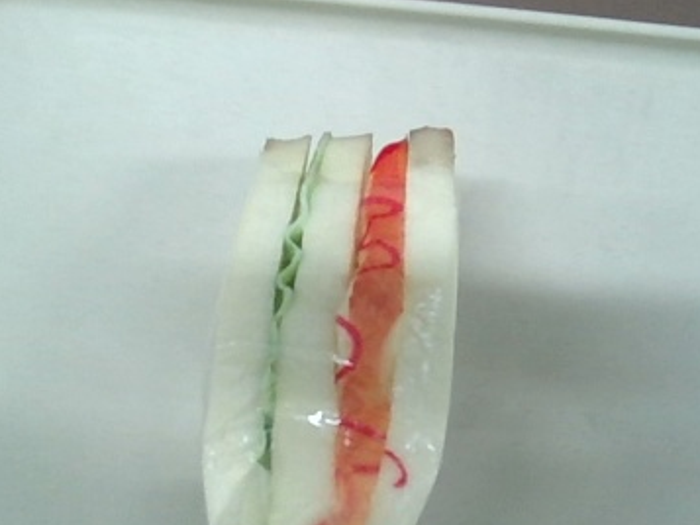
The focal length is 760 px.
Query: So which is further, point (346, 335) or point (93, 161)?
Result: point (93, 161)
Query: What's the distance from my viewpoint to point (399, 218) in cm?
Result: 16.1
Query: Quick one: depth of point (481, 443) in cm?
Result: 25.6
